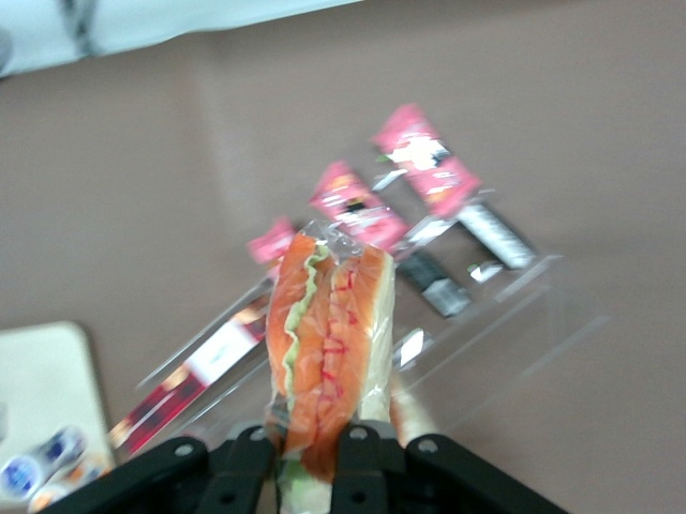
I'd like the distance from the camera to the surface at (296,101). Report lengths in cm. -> 53.8
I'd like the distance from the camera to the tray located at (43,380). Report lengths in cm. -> 62.6
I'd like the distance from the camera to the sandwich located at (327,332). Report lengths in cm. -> 12.9
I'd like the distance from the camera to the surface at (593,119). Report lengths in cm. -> 49.3
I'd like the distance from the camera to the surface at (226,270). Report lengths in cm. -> 57.2
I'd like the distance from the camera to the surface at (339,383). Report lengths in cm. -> 12.0
